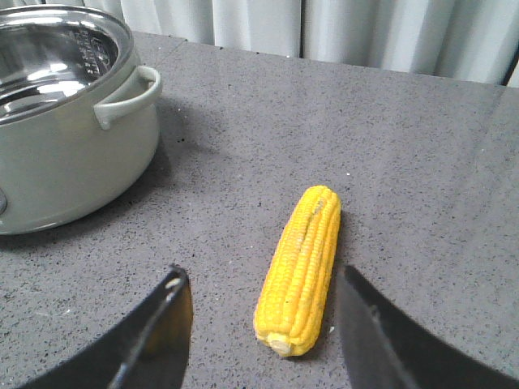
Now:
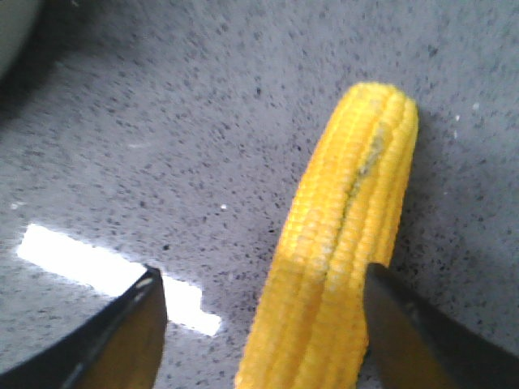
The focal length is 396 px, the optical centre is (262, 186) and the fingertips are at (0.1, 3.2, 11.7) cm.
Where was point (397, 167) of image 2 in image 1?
[331, 214]
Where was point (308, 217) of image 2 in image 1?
[289, 232]
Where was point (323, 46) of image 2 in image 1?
[293, 186]
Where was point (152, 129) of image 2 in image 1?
[201, 220]
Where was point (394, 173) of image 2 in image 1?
[329, 216]
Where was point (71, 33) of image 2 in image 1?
[159, 180]
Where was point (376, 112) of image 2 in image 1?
[318, 193]
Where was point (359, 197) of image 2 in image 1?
[313, 221]
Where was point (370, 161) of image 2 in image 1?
[317, 209]
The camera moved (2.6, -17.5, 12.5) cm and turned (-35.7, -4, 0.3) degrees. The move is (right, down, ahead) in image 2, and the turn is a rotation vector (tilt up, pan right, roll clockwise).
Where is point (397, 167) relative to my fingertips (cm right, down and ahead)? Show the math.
In image 1: (331, 214)
Lens distortion: small
With the camera's turn undone = (331, 214) rotated by (35.7, 4, -0.3) degrees = (375, -61)
Disparity in y = -61 - 167 = -228 px
Pixels from centre = -61 - 186 = -247 px
Depth = (focal length × move down - pixels from centre × move ahead) / disparity = (396 × (-17.5) - (-247) × 12.5) / (-228) = (-6930 - (-3087.5)) / (-228) = -3842.5 / (-228) = 16.9 cm
Right of the camera = (x - centre x) × depth / focal length = (397 - 262) × 16.9 / 396 = 5.8 cm
Down from the camera = (y - centre y) × depth / focal length = (167 - 186) × 16.9 / 396 = -0.8 cm
Offset = (right, down, depth) - fingertips = (5.8, -0.8, 16.9) - (0.1, 3.2, 11.7) = (5.7, -4.0, 5.2) cm
Between the fingers? no
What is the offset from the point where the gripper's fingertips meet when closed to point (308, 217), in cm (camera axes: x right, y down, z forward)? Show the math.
In image 1: (289, 232)
Lens distortion: small
With the camera's turn undone = (289, 232) rotated by (35.7, 4, -0.3) degrees = (323, -35)
Disparity in y = -35 - 217 = -252 px
Pixels from centre = -35 - 186 = -221 px
Depth = (focal length × move down - pixels from centre × move ahead) / disparity = (396 × (-17.5) - (-221) × 12.5) / (-252) = (-6930 - (-2762.5)) / (-252) = -4167.5 / (-252) = 16.5 cm
Right of the camera = (x - centre x) × depth / focal length = (308 - 262) × 16.5 / 396 = 1.9 cm
Down from the camera = (y - centre y) × depth / focal length = (217 - 186) × 16.5 / 396 = 1.3 cm
Offset = (right, down, depth) - fingertips = (1.9, 1.3, 16.5) - (0.1, 3.2, 11.7) = (1.8, -1.9, 4.8) cm
Between the fingers? no
